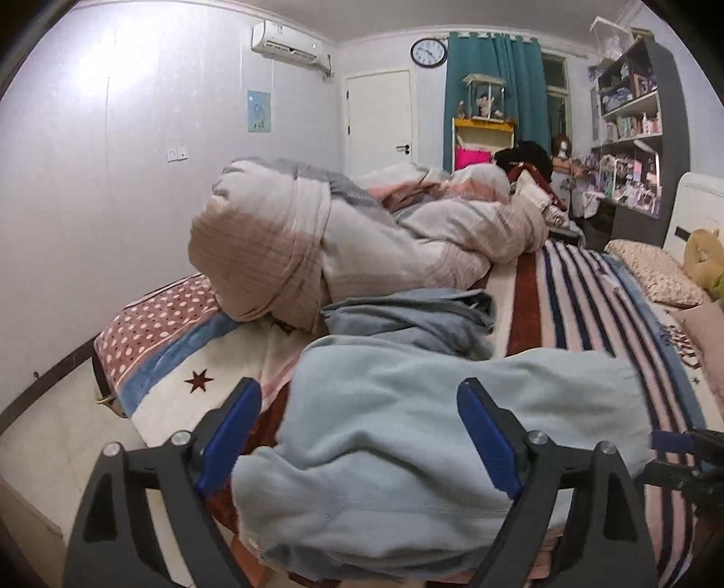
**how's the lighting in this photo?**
the room is evenly lit, with a bright glare on the white wall at the upper left.

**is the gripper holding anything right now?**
no, there's nothing held between its fingers.

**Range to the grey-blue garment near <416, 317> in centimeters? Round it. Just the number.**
37

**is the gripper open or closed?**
it's open, with its fingers spread wide apart.

